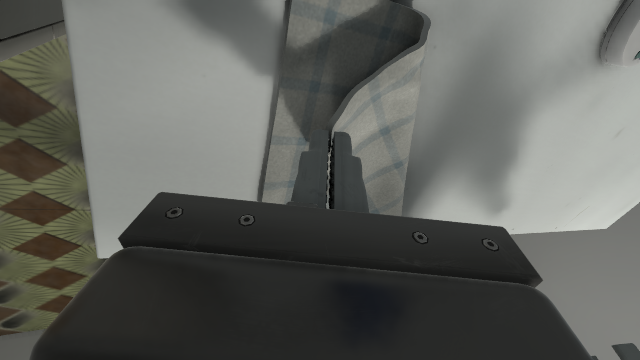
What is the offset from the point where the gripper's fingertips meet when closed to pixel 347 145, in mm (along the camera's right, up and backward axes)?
(9, -3, 21)

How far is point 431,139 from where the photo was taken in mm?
266

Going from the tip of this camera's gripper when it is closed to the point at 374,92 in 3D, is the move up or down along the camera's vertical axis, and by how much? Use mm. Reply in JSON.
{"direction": "up", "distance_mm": 37}

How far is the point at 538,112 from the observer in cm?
30.7

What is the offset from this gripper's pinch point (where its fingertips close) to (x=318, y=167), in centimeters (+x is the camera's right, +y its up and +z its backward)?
(-0.7, -1.7, 4.2)

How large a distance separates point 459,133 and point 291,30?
216 mm

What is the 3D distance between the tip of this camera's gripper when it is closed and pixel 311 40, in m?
0.068

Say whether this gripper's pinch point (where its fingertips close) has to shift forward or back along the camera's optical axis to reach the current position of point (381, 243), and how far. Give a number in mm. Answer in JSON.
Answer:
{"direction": "back", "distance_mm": 93}

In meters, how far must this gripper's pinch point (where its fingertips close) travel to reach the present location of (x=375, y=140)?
0.070

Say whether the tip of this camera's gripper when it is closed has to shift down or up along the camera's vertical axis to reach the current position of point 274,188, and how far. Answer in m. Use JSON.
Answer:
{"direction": "down", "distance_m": 0.031}

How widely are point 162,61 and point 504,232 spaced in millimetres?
183

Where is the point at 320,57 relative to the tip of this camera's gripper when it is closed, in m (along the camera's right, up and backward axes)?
(-0.006, 0.061, -0.008)

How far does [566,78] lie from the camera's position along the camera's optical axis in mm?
287

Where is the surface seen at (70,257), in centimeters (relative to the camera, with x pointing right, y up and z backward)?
(-121.8, -37.8, -122.0)

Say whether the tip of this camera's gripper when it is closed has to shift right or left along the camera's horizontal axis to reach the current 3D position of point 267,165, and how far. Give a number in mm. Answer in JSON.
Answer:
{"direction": "left", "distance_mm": 49}

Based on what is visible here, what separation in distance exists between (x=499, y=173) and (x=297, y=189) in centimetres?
37.3

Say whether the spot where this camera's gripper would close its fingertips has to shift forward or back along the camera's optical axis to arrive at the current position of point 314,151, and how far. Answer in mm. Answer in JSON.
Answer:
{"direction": "back", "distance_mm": 31}

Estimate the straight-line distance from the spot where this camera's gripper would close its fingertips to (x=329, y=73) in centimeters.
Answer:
5.6

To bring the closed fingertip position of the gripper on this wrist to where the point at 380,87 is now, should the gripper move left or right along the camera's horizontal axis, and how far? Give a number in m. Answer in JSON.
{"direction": "right", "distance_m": 0.035}

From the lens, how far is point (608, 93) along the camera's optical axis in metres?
0.339
